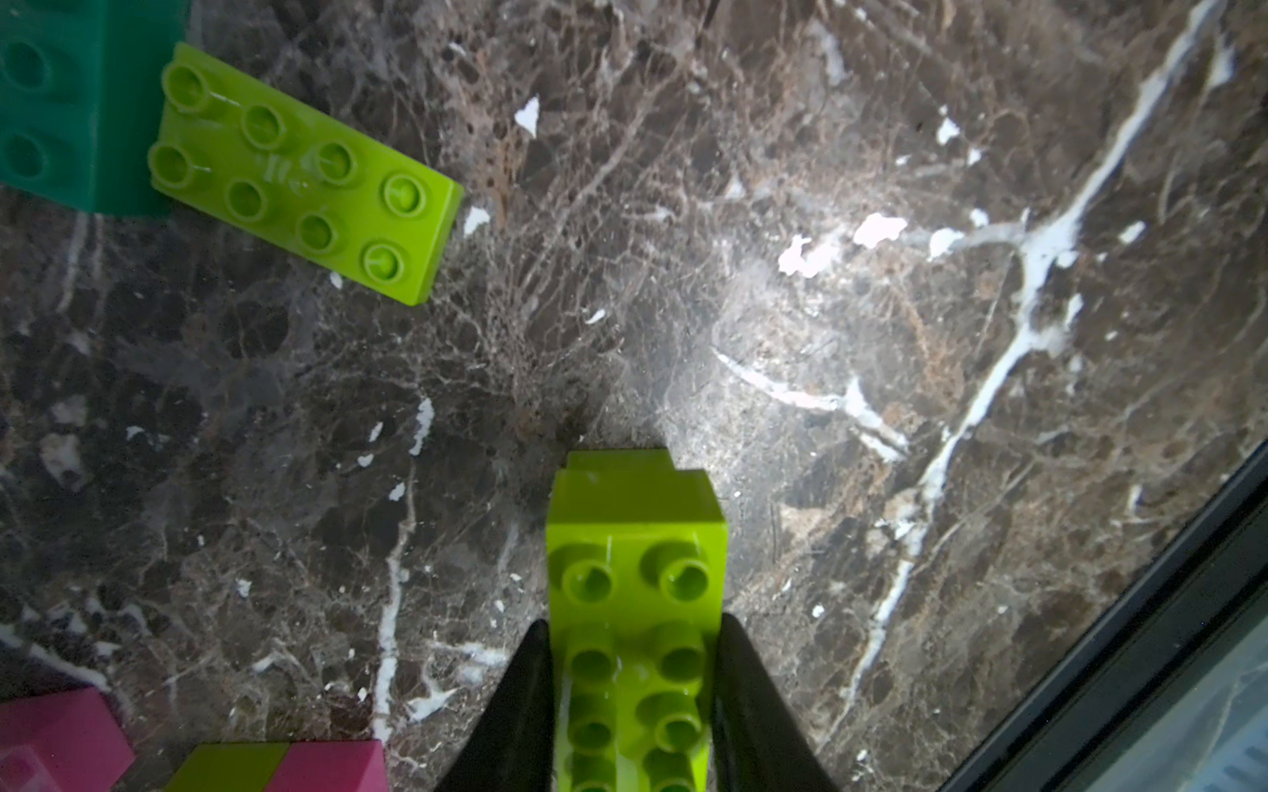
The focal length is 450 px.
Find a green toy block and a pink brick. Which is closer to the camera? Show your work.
Green toy block: at (248, 155), depth ≈ 10.3 cm
Pink brick: at (319, 765), depth ≈ 15.3 cm
Comparison: 10.3 < 15.3
Closer: green toy block
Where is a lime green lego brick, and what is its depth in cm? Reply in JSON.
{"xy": [231, 765], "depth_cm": 15.1}
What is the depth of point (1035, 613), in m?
0.17
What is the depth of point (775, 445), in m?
0.14
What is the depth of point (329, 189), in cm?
10.6
